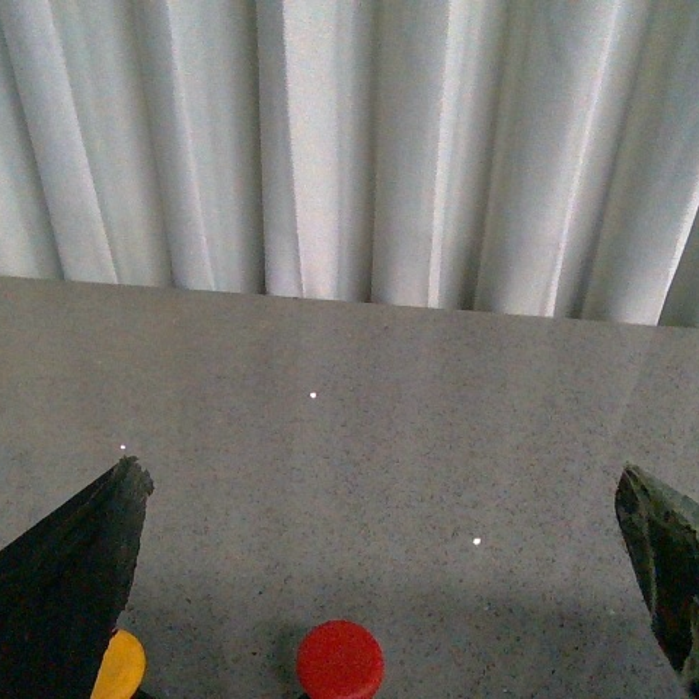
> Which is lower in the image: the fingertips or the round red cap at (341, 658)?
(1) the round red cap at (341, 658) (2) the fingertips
1
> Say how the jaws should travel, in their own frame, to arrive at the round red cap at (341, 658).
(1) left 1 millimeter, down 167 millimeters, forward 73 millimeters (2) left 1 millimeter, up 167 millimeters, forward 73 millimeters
1
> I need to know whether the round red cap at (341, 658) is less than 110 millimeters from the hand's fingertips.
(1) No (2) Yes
1
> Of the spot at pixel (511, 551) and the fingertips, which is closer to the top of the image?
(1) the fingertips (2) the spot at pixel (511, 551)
1
